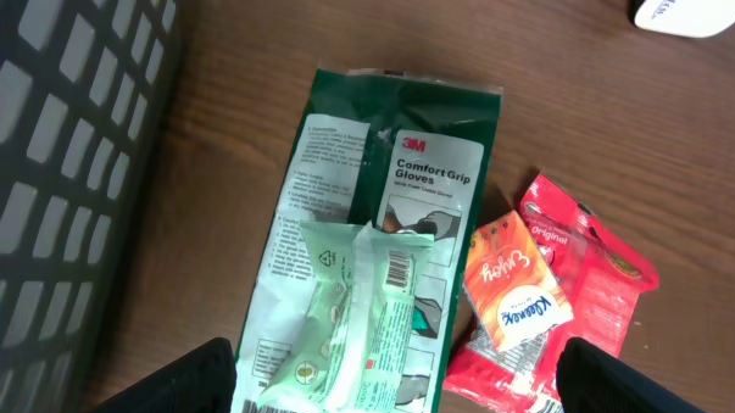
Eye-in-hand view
How far must the fingertips go to be at the light green packet at (337, 378)? Measure in cm.
13.6
Must the jaws be moved left so they line up with the white barcode scanner at (697, 18)?
No.
Tell me the along-axis distance from the gripper's tips to the white barcode scanner at (697, 18). Measure in cm.
30.4
Would you say the end effector should go up or down, in its camera view, to point directly at the white barcode scanner at (697, 18)?
up
